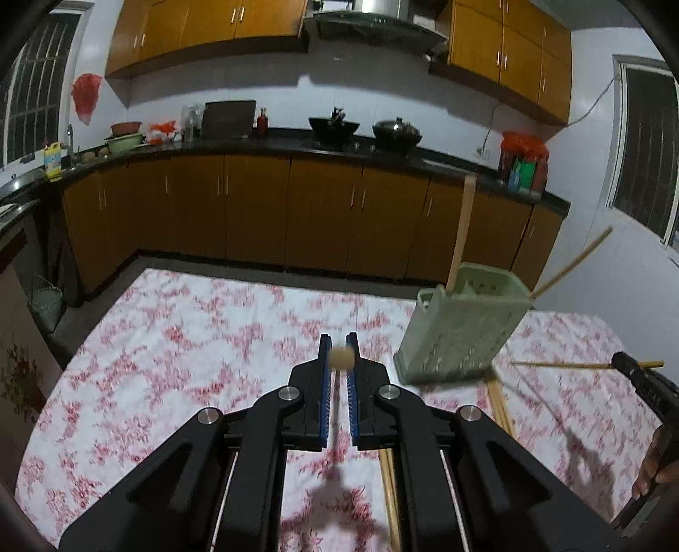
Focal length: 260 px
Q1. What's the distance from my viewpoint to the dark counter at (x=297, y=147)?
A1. 130.8 cm

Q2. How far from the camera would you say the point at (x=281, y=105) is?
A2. 157.8 cm

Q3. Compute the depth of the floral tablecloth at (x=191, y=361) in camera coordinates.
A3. 27.7 cm

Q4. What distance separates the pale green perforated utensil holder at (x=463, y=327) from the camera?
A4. 25.1 cm

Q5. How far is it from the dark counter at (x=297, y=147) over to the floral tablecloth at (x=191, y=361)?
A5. 131.3 cm

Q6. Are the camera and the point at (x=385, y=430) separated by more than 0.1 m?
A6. no

